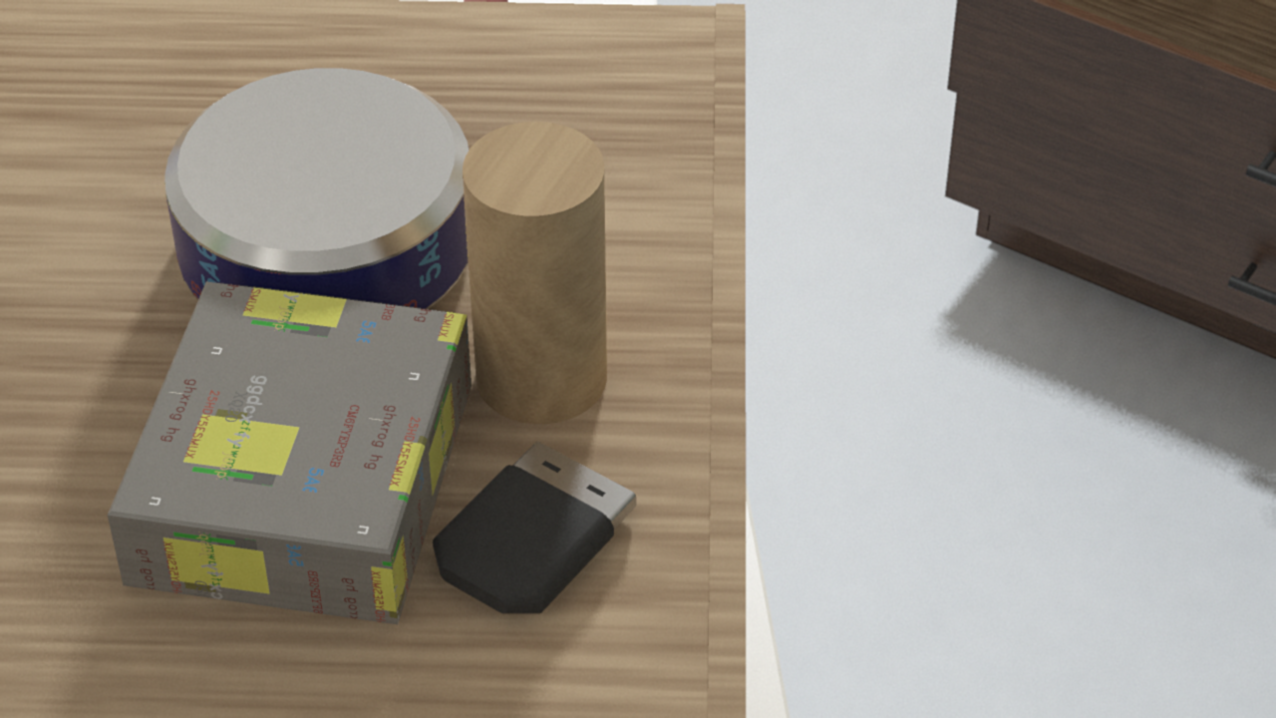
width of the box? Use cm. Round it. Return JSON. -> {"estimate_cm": 8}
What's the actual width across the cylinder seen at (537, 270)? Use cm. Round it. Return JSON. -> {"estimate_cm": 4}
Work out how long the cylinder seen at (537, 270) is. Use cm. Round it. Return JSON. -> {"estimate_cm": 8}
